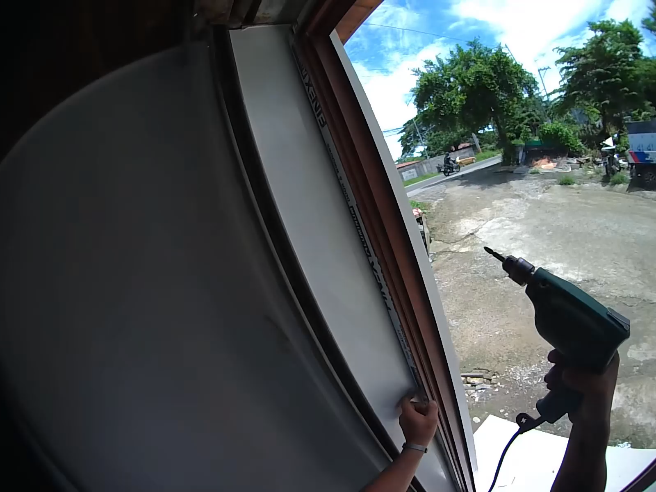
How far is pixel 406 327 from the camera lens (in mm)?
435

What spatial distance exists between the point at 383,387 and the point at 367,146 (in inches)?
18.57

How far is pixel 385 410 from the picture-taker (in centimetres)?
45.4

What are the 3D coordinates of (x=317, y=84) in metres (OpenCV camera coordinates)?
(-0.029, -0.285, 0.385)

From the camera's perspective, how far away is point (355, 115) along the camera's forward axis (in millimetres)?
406

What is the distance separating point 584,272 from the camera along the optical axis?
1.91 meters

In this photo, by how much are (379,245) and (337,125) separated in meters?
0.22

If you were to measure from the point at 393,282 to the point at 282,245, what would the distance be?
201 millimetres

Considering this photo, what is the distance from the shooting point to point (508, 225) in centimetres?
440.3

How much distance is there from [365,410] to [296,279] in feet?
0.92

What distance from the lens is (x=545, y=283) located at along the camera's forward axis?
19.1 cm

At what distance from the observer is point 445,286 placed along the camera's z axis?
11.355 feet

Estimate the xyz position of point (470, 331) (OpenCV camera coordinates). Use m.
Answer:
(1.505, 0.945, 2.306)

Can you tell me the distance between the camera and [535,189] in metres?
5.21

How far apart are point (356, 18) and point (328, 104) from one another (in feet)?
2.48

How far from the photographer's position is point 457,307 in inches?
111.09

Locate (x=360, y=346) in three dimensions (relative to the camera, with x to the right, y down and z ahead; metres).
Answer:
(0.057, 0.188, 0.444)

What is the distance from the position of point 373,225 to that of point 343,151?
0.438ft
